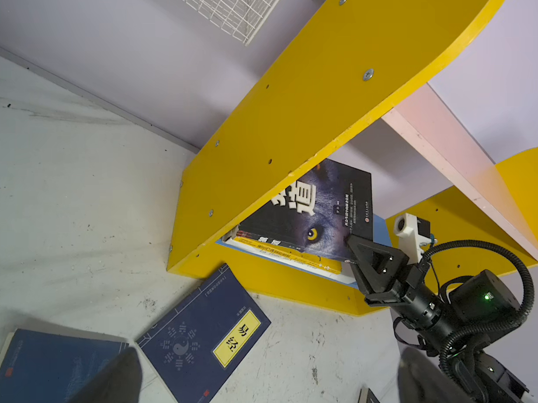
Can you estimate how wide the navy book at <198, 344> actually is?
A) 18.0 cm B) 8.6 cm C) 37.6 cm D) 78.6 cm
A) 18.0 cm
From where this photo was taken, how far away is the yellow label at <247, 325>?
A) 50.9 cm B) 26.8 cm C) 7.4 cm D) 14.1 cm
A) 50.9 cm
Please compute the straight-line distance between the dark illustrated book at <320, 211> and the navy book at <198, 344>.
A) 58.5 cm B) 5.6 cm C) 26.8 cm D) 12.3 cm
C) 26.8 cm
